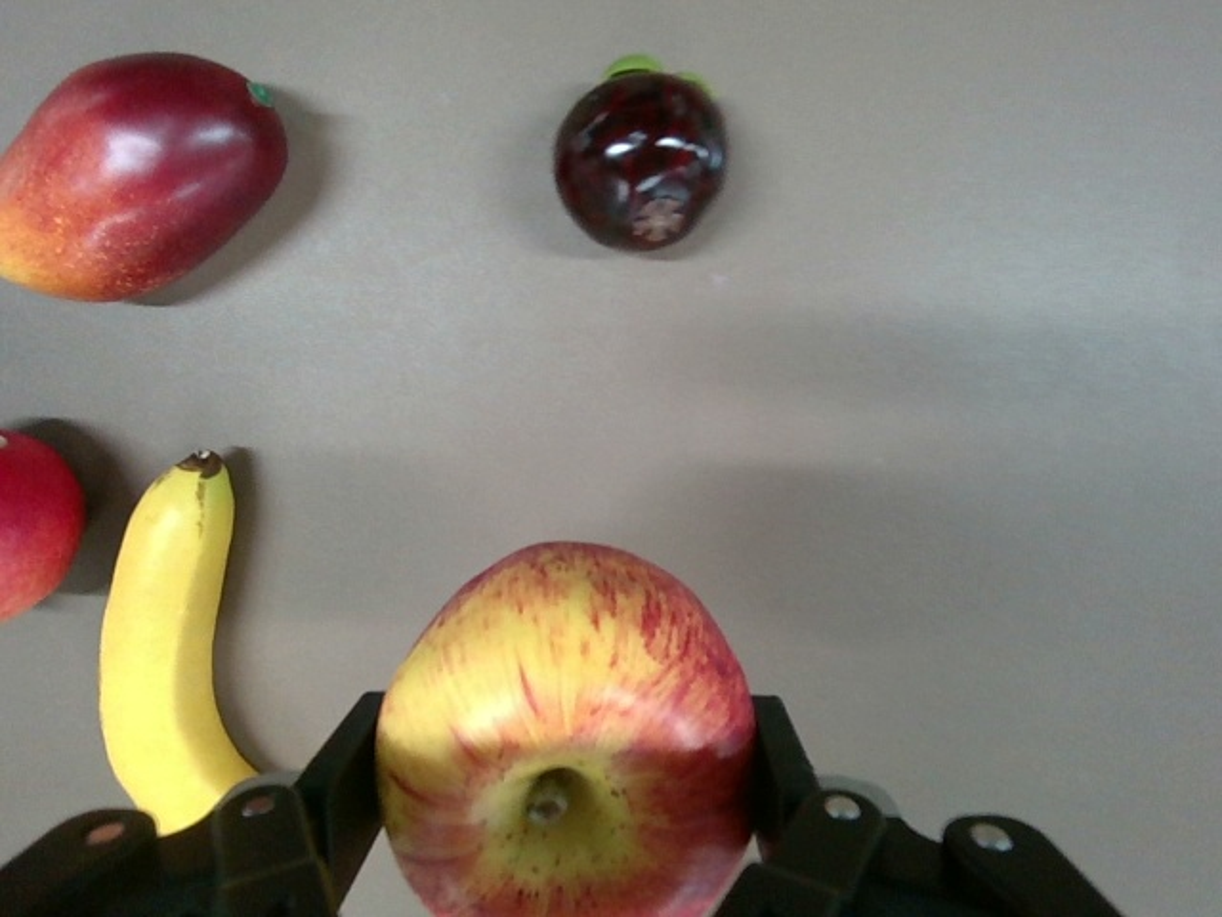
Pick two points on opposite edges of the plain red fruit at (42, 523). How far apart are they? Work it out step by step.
Actual size ≈ 6.2 cm
Endpoints: (42, 442), (42, 598)
Size in the image = 598 - 442 = 156 px
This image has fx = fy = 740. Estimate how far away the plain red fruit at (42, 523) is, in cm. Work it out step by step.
Distance = focal length * actual size / size in the image = 740 * 6.2 / 156 = 29.4 cm
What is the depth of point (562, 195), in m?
0.258
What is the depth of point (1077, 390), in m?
0.301
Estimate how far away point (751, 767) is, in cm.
13.3
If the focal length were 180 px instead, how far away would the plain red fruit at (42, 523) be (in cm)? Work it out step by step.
Distance = focal length * actual size / size in the image = 180 * 6.2 / 156 = 7.2 cm
